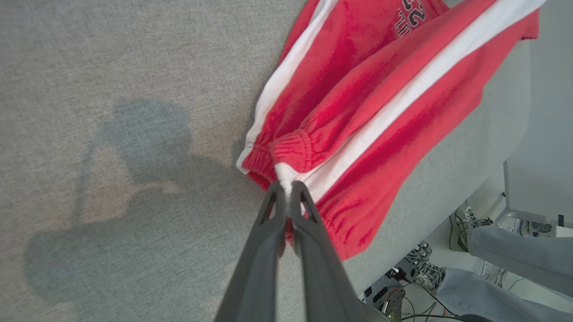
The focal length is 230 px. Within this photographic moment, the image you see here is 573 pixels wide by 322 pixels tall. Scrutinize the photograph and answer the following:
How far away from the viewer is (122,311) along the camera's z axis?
0.470 ft

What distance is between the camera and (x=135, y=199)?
0.475 feet

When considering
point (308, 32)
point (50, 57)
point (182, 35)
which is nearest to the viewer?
point (50, 57)

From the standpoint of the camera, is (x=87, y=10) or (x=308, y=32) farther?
(x=308, y=32)

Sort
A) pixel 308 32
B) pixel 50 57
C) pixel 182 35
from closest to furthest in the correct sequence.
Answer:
pixel 50 57
pixel 182 35
pixel 308 32

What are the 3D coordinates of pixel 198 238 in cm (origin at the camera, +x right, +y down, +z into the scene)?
(-6.2, 5.5, 16.6)

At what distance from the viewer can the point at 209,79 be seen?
0.166m

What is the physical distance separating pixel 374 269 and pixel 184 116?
0.891 ft

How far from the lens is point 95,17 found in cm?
13.4

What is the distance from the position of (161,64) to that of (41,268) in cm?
13.4

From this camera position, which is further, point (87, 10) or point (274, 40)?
point (274, 40)

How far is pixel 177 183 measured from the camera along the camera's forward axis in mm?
157

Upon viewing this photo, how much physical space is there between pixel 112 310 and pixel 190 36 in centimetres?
18.2

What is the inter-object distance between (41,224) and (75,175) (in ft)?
0.099

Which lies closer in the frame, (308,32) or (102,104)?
(102,104)

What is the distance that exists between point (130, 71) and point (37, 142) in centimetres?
6.1

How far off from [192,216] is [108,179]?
2.13 inches

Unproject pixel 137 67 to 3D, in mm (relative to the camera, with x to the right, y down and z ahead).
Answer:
(-89, -57, 144)

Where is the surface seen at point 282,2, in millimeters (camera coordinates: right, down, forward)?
(-3, -130, 195)

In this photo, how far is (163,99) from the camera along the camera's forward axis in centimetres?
15.2

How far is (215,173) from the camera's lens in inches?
6.71

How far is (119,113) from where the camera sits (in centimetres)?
14.0

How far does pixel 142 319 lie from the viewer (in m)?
0.150
